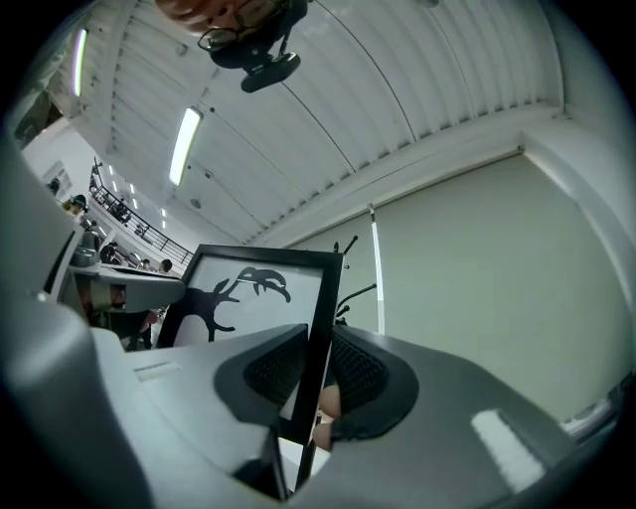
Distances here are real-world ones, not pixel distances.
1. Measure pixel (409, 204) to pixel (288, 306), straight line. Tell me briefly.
It comes to 144 centimetres.
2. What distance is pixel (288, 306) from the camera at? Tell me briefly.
It's roughly 12 centimetres from the lens.
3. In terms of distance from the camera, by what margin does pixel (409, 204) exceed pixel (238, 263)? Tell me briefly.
105 centimetres, approximately.
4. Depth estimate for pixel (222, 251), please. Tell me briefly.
15 centimetres.
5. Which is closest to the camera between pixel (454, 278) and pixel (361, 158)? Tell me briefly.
pixel (454, 278)
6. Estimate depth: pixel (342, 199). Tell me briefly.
Roughly 159 centimetres.
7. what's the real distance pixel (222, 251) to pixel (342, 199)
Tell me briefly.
approx 159 centimetres
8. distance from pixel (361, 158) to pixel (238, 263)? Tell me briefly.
~165 centimetres
